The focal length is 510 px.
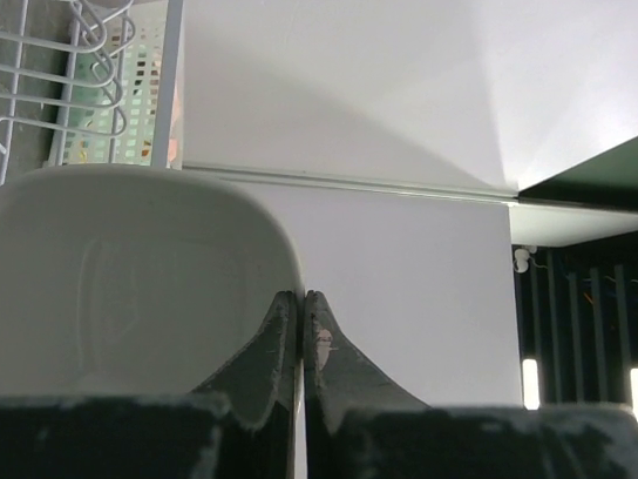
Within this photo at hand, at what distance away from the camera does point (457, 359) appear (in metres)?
1.203

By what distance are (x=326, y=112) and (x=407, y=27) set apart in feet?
0.838

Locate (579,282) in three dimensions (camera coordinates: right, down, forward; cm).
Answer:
(128.9, 21.1, 252.9)

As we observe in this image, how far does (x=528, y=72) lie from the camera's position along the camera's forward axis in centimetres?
73.5

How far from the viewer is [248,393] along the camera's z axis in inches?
2.99

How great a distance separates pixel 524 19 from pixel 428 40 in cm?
11.6

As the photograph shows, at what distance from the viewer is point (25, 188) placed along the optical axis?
0.492 feet

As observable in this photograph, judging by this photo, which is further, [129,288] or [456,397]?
[456,397]

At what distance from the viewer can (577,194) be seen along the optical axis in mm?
1678

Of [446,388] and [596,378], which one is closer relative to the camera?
[446,388]

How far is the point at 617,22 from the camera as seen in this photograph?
0.620 m

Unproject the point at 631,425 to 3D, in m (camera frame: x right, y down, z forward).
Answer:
(0.020, 0.012, 0.033)

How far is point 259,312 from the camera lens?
0.164 m

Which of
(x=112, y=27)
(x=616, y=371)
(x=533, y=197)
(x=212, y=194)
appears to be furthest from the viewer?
(x=616, y=371)

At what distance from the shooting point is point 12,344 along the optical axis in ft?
0.523

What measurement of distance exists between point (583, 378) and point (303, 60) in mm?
2416

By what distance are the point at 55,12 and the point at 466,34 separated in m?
0.471

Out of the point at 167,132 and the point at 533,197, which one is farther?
the point at 533,197

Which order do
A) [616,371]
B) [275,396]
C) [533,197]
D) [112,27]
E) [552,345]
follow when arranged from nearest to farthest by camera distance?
[275,396]
[112,27]
[533,197]
[616,371]
[552,345]

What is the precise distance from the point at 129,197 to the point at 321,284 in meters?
1.004

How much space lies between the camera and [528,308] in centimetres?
278.5

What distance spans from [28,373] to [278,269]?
9.0cm

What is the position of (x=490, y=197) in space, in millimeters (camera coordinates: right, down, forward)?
(432, -105, 1287)
